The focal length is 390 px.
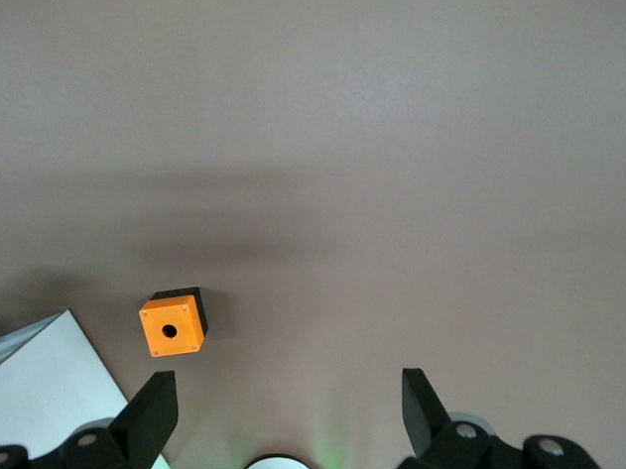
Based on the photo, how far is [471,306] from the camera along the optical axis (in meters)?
0.621

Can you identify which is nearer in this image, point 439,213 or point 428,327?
point 439,213

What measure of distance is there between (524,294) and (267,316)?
418mm

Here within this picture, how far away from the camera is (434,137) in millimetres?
545

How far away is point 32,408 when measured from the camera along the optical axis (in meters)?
0.475

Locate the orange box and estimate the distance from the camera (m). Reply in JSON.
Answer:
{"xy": [175, 327], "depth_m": 0.577}

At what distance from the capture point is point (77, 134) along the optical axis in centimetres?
53.7

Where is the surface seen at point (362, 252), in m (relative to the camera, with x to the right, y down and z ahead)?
(0.076, 0.028, 0.592)

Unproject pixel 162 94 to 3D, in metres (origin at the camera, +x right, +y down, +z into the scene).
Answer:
(-0.206, -0.192, 0.524)

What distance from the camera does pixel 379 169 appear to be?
55.7 centimetres

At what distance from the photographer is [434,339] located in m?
0.637

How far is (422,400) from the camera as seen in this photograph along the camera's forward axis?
0.123 meters

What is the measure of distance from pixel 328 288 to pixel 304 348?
0.383 ft

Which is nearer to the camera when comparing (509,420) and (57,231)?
(57,231)

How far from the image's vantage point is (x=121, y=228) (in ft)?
1.890

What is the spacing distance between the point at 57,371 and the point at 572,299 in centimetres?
79.1

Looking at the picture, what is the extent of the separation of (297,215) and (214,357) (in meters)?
0.281

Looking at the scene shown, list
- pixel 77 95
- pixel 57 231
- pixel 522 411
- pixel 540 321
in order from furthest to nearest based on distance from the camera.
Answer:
pixel 522 411 → pixel 540 321 → pixel 57 231 → pixel 77 95
